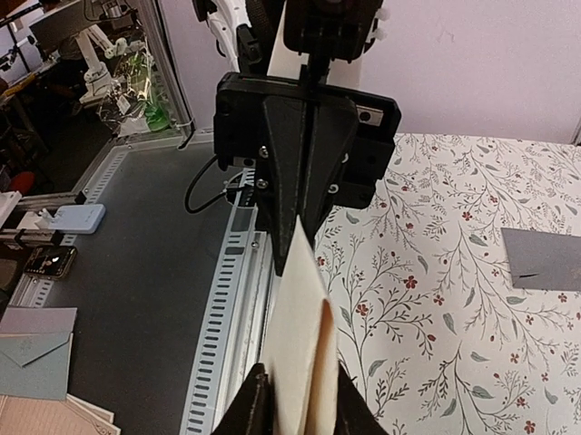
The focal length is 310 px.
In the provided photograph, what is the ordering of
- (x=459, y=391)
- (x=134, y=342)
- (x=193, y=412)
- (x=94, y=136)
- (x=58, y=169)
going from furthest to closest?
(x=94, y=136), (x=58, y=169), (x=134, y=342), (x=193, y=412), (x=459, y=391)

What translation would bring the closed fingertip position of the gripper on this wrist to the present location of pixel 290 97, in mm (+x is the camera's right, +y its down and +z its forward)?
(-2, -108, 45)

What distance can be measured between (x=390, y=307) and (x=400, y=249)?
0.304 ft

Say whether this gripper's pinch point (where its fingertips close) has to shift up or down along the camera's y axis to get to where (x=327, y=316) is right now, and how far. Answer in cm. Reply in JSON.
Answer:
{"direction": "up", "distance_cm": 3.1}

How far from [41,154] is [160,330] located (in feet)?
11.054

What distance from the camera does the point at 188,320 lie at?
0.387 m

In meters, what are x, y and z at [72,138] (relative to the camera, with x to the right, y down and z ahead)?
(-2.303, -0.812, 2.621)

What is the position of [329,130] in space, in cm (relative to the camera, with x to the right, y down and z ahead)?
(1.7, -3.7, 13.1)

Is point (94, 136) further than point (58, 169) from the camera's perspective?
Yes

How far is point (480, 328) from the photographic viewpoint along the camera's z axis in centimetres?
32.6

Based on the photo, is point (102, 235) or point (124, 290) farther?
point (102, 235)

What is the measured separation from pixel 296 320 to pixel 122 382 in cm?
39.2

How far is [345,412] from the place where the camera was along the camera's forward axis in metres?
0.060

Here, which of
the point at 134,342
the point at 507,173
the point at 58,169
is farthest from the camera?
the point at 58,169

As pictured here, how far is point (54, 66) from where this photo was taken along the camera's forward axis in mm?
2240

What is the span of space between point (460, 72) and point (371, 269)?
18.28 inches

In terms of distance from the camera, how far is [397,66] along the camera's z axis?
21.76 inches

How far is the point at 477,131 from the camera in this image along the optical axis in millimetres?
633

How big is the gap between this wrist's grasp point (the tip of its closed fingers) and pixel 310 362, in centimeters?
3.6

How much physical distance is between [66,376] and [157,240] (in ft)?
0.894

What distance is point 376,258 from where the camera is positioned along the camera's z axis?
420mm

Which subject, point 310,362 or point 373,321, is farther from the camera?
point 373,321

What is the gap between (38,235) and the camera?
0.511m

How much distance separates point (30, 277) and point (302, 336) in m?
0.670

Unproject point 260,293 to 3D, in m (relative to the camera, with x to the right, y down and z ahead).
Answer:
(-0.042, 0.104, 0.404)

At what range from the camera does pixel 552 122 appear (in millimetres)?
567

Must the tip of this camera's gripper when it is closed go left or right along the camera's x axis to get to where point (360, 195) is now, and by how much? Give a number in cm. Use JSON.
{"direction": "right", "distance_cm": 4.1}
